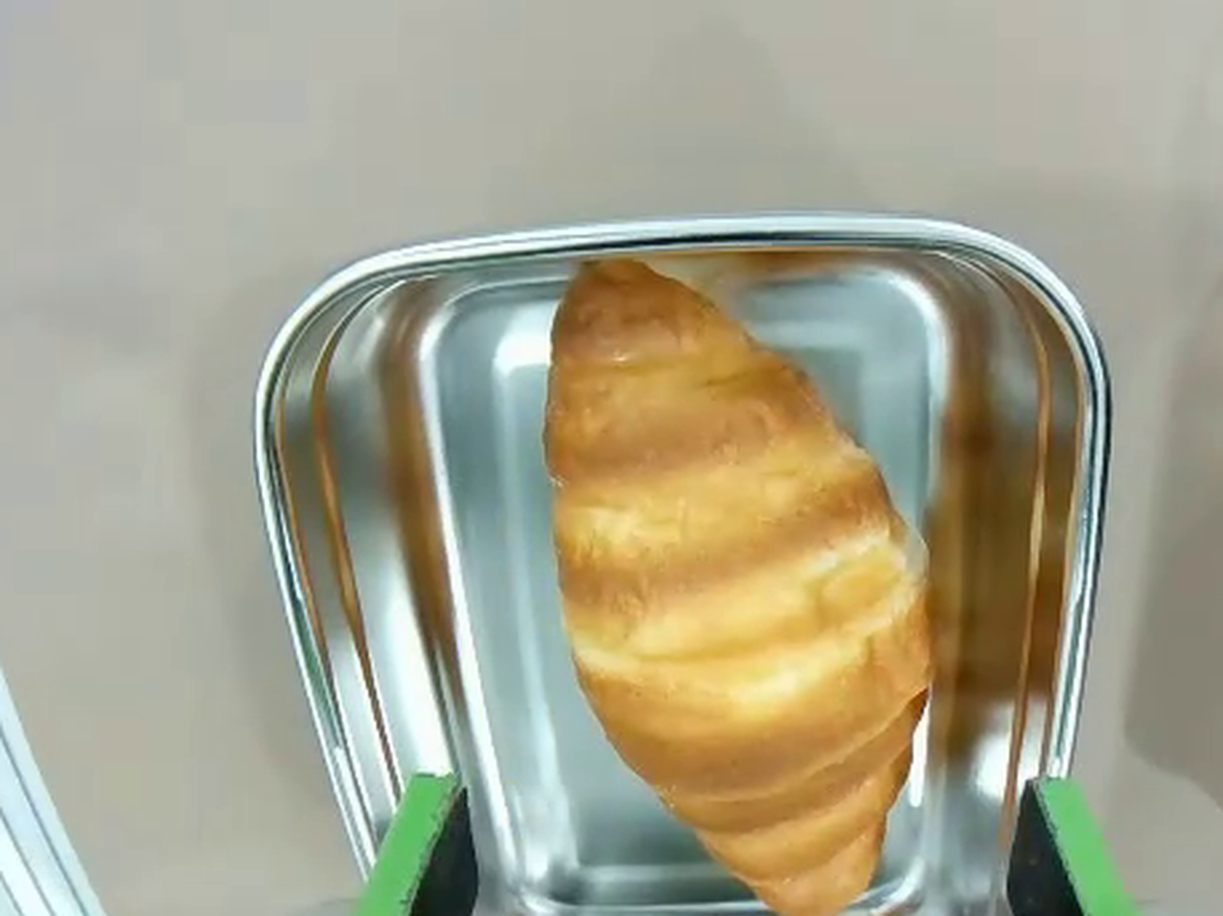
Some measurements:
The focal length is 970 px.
Operator: Which way along the image's horizontal axis does the steel container at <316, 482> need to go to meet the bread at <735, 591>? Pick left or right.
[1] left [2] right
Robot: [2] right
Operator: Is the bread at <735, 591> under 50 mm wide?
[1] No [2] Yes
Robot: [1] No
